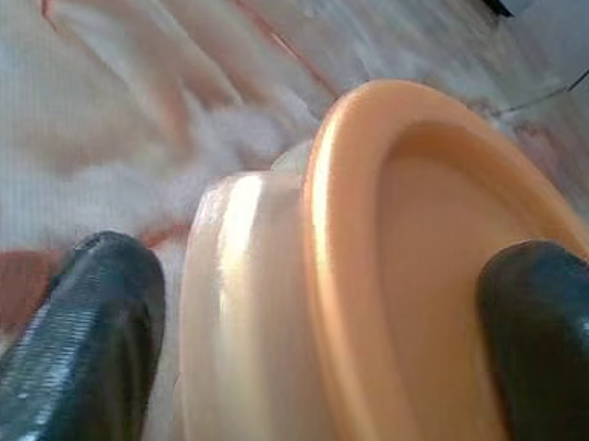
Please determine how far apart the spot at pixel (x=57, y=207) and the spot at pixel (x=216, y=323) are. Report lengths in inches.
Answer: approximately 2.1 inches
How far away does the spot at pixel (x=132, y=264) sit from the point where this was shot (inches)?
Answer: approximately 3.7 inches
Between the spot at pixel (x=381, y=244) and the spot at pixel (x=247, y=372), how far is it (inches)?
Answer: approximately 1.3 inches
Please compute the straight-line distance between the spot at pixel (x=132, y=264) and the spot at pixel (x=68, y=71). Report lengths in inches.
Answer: approximately 2.7 inches
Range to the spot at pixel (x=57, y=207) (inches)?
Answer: approximately 4.7 inches
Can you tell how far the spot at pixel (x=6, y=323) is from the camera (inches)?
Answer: approximately 3.7 inches
